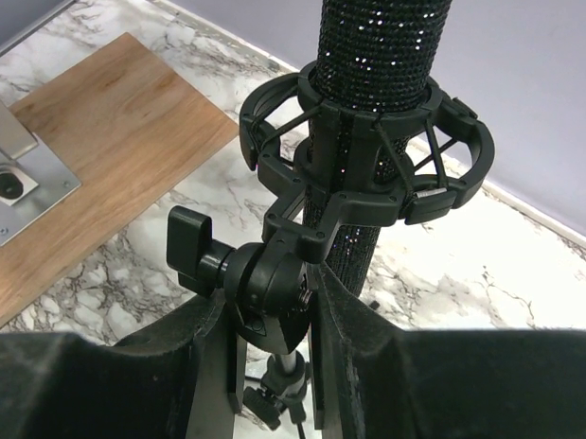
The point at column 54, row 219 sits 15.2 inches from the camera.
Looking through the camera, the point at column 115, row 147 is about 16.5 inches away.
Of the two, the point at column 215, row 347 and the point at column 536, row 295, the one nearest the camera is the point at column 215, row 347.
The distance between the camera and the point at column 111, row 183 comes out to 15.9 inches.
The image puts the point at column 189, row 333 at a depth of 3.1 inches.
